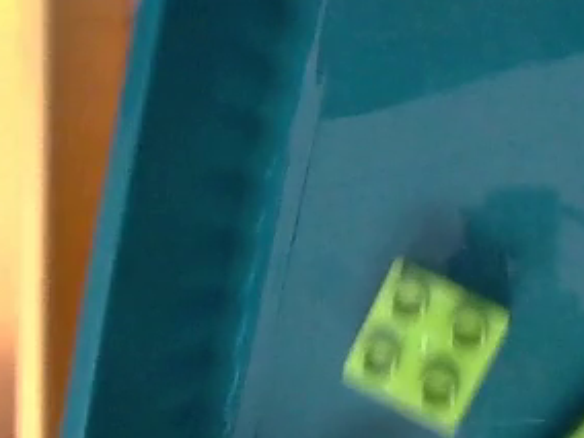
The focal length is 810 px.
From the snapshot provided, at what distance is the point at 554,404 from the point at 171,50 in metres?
0.13

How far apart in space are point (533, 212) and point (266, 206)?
0.235 feet

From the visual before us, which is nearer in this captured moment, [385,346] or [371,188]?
[385,346]

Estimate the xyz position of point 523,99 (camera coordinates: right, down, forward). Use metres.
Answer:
(0.060, -0.031, 0.207)

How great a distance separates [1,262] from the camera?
0.802ft

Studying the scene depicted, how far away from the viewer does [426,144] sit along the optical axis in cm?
21.3

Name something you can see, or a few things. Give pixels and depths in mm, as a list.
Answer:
- teal bin (157, 305): 189 mm

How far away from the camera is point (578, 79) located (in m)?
0.20

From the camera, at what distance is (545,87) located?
8.07 inches

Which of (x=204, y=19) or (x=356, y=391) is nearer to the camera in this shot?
(x=204, y=19)

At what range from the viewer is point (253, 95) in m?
0.21

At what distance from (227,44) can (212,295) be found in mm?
64

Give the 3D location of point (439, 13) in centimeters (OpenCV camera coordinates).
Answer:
(3.9, -5.3, 21.2)

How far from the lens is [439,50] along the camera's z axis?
0.21 meters

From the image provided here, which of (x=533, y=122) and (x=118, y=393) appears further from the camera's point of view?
(x=533, y=122)

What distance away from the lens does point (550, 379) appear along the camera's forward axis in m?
0.20

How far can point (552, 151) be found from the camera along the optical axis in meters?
0.20

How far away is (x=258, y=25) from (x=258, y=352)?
87 millimetres
